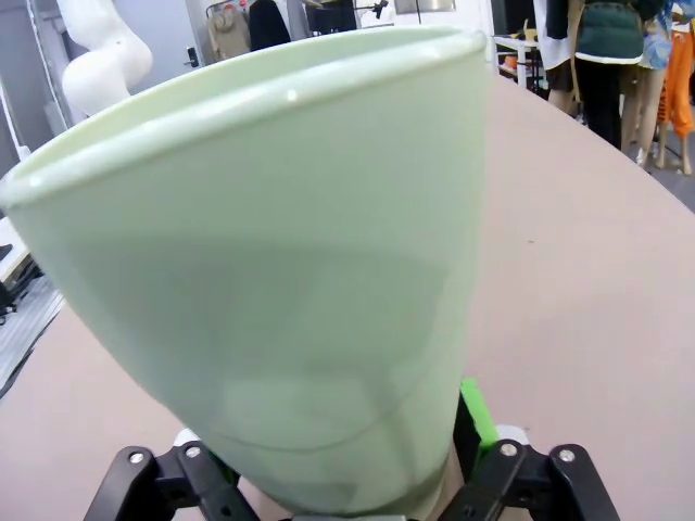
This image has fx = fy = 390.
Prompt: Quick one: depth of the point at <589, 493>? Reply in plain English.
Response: The point at <589, 493> has a depth from the camera of 69 millimeters.

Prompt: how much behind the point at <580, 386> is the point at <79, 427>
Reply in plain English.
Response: The distance from the camera to the point at <79, 427> exceeds that to the point at <580, 386> by 33 millimeters.

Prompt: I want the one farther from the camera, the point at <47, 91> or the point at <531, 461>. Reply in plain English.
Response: Between the point at <47, 91> and the point at <531, 461>, the object deeper in the scene is the point at <47, 91>.

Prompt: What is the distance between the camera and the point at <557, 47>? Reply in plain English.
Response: In camera coordinates, the point at <557, 47> has a depth of 1521 millimeters.

